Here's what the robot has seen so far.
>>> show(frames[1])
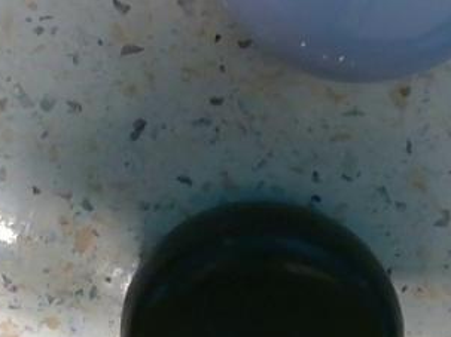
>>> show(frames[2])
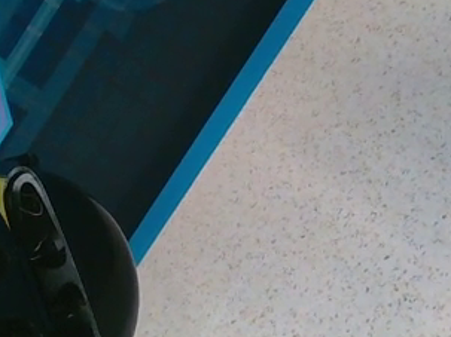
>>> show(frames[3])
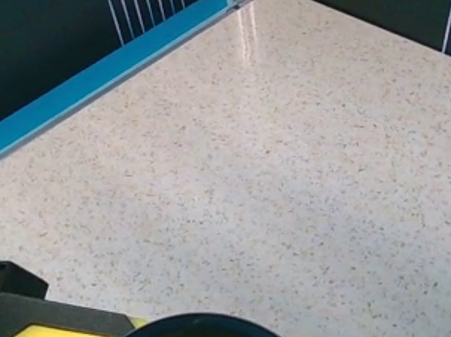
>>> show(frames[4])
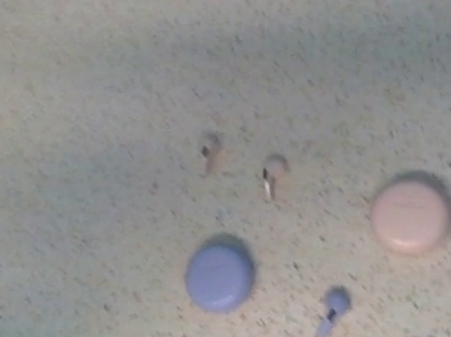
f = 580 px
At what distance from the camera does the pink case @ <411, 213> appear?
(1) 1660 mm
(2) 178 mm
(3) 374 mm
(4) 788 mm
3
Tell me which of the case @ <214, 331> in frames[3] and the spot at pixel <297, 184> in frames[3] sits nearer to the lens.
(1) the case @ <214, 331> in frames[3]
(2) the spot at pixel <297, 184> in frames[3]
1
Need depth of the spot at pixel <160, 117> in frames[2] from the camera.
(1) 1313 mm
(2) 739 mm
2
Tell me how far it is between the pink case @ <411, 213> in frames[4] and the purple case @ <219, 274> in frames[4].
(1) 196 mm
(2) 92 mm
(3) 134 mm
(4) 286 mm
3
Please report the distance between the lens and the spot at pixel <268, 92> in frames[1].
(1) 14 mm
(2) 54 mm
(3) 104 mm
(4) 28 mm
3
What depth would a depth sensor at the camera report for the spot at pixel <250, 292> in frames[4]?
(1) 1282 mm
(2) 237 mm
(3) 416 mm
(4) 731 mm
3
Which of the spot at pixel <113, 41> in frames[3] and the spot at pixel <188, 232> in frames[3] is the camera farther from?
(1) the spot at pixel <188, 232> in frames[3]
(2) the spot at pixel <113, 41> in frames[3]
2
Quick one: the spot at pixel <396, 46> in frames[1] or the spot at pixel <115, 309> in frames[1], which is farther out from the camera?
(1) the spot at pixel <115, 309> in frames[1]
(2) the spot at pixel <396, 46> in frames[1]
1
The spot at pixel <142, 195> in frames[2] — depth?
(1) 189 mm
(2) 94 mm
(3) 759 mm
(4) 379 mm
3
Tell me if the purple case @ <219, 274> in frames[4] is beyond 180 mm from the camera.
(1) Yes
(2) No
1
